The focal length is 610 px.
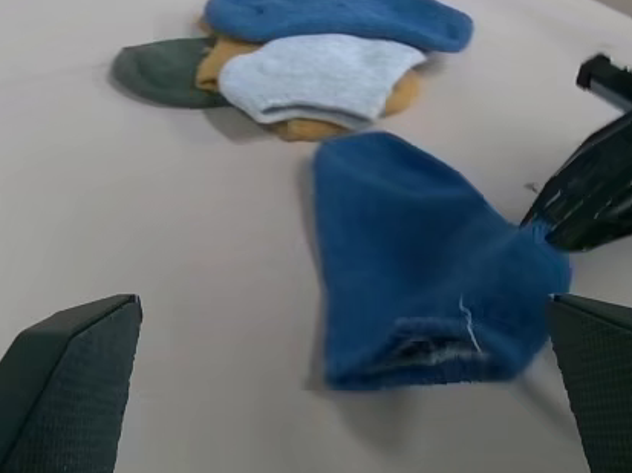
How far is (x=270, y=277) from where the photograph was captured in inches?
9.33

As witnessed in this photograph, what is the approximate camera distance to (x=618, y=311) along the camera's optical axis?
9.1 centimetres

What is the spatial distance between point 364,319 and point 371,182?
0.076 m

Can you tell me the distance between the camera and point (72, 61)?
13.72 inches

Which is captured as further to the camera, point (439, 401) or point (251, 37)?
point (251, 37)

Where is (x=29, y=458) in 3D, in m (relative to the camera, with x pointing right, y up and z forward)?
(-0.030, -0.023, 0.061)

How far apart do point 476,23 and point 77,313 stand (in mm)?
425

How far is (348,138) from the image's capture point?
0.297 metres

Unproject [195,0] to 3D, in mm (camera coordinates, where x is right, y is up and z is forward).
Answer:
(-85, 166, 429)

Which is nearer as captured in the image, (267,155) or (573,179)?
(573,179)

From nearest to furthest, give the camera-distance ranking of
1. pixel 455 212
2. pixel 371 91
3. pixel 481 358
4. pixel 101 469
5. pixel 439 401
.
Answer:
pixel 101 469 < pixel 481 358 < pixel 439 401 < pixel 455 212 < pixel 371 91

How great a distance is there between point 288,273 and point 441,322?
83 mm

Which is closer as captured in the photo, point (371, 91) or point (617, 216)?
point (617, 216)

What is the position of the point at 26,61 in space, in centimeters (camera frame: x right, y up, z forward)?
(-16.6, 10.0, 34.3)

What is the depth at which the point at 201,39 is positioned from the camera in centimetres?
36.8

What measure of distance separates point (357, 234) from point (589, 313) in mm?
161

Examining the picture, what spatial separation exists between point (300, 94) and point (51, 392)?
25.6 cm

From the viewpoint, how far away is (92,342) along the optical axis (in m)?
0.080

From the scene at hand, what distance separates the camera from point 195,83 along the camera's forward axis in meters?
0.329

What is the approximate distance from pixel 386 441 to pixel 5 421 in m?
0.147

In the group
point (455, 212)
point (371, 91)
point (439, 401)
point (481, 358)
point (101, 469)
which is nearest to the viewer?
point (101, 469)

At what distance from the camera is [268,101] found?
297 mm

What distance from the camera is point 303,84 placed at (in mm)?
312
